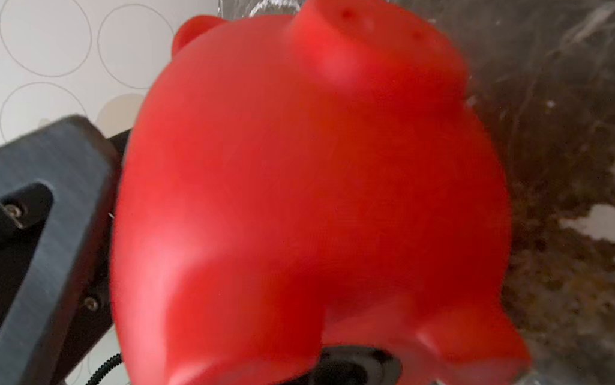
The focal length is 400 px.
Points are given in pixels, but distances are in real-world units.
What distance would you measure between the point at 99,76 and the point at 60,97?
5.7 cm

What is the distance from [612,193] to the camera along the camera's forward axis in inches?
3.67

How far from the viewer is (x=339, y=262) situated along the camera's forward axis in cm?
7.3

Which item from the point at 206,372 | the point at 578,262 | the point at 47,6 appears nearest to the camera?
the point at 206,372

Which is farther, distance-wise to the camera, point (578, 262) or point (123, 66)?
point (123, 66)

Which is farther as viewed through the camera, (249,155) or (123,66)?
(123,66)

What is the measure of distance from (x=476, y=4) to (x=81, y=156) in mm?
121

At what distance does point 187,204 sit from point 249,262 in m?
0.015

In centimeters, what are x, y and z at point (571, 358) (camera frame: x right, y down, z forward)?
(6.2, 3.6, 10.0)

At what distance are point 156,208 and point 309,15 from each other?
46mm

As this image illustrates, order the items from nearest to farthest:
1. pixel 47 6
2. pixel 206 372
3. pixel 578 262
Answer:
pixel 206 372
pixel 578 262
pixel 47 6

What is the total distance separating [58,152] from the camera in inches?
3.30

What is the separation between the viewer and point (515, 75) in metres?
0.116

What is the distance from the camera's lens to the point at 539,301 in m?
0.107

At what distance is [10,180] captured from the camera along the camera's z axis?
84mm

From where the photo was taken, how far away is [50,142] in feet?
0.274

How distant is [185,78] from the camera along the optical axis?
83 millimetres

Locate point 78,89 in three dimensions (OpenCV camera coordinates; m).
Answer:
(-0.309, -0.129, 0.520)

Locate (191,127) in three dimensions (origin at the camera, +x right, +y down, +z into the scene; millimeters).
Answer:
(-23, -12, 77)

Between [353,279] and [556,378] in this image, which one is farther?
[556,378]

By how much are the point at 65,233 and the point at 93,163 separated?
1.6 centimetres

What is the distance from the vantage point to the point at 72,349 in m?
0.131

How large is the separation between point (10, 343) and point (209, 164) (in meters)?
0.064
